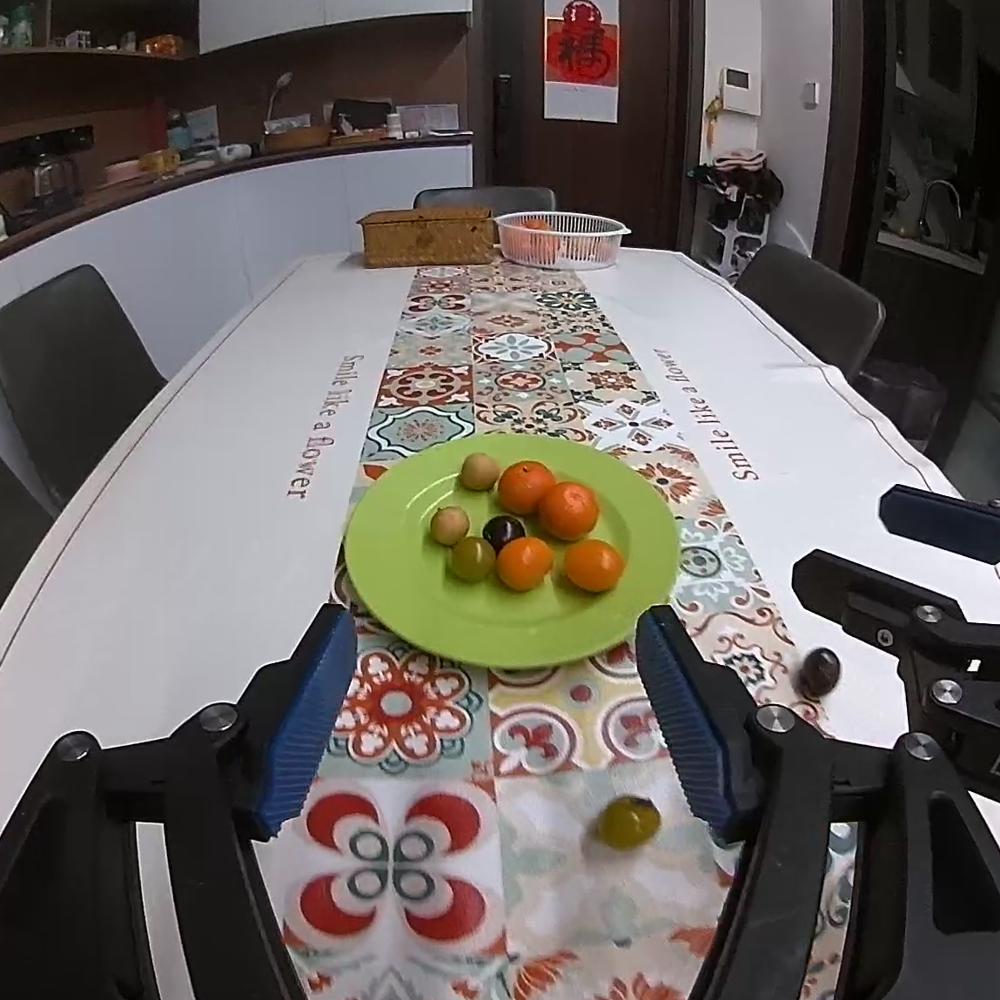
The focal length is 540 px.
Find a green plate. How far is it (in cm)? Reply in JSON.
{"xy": [398, 570], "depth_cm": 33.2}
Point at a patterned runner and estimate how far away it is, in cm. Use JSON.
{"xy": [441, 876], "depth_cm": 19.2}
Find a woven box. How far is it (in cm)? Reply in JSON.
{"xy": [432, 236], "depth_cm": 95.1}
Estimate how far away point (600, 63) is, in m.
1.812
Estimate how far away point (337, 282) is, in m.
0.921
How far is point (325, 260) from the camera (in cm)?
107.6
